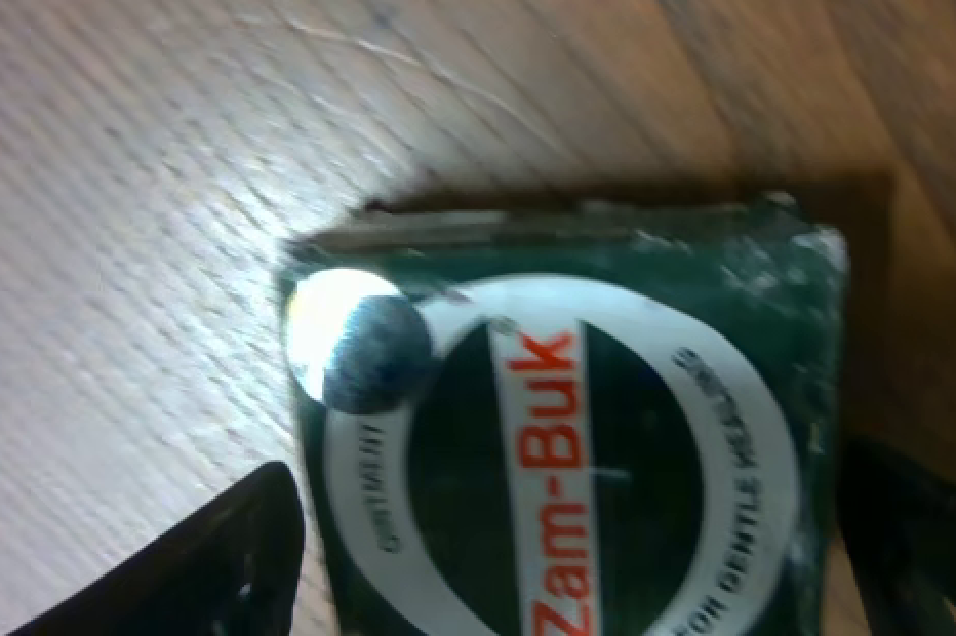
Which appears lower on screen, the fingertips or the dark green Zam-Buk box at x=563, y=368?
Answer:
the fingertips
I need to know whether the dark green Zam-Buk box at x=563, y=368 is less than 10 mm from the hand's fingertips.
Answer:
no
